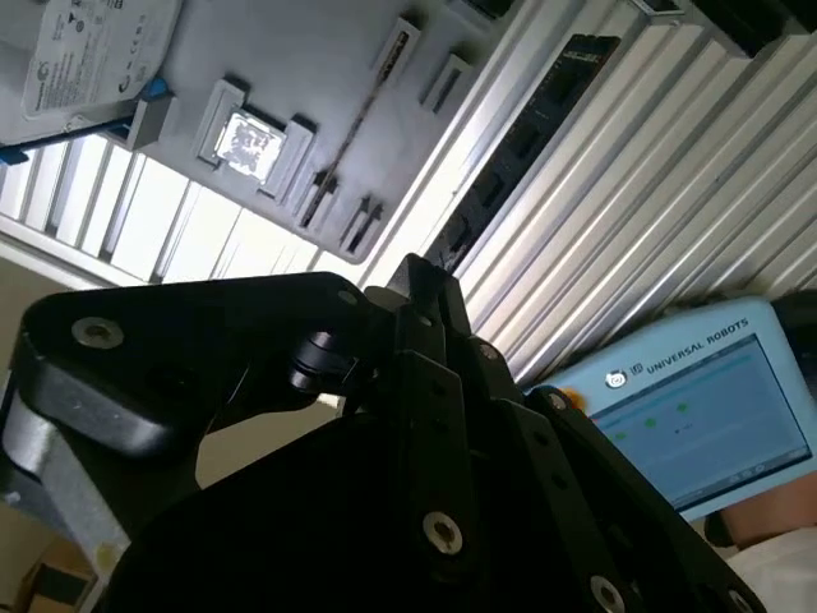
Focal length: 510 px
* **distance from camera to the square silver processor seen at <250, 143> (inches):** 12.7
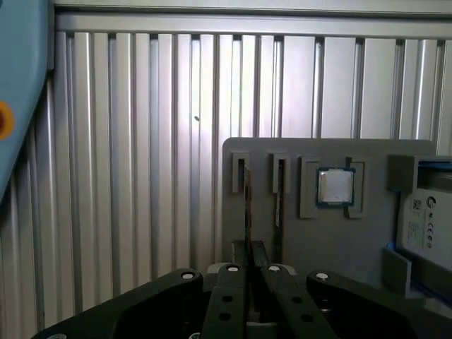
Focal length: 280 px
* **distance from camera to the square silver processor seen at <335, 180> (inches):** 10.2
